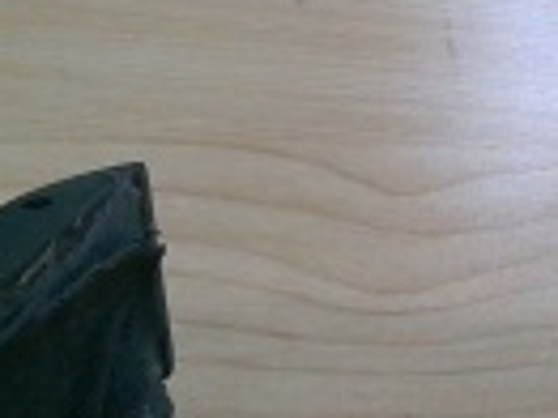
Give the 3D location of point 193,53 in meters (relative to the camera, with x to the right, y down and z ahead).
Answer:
(-0.020, -0.040, 0.248)

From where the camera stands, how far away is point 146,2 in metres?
0.26

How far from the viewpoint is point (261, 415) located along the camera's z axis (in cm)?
17.2

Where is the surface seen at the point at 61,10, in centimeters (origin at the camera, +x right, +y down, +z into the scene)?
(-5.4, -5.1, 26.0)

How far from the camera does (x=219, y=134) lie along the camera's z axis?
22.6 cm

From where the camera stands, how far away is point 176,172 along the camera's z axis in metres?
0.22

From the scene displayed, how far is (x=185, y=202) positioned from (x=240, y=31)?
0.06 m

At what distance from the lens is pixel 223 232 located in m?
0.20

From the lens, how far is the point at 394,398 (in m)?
0.17

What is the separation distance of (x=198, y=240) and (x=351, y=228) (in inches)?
1.24

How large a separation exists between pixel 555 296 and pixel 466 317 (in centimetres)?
2.1

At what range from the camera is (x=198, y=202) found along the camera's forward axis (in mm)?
210

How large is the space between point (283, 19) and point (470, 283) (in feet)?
0.34

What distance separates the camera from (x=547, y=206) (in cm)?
20.8

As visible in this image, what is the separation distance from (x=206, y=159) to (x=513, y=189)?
7.0cm

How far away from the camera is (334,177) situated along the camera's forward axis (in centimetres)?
21.5

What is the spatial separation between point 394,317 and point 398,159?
1.87 inches

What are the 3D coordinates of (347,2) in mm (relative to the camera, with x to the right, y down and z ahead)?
(20, -59, 268)
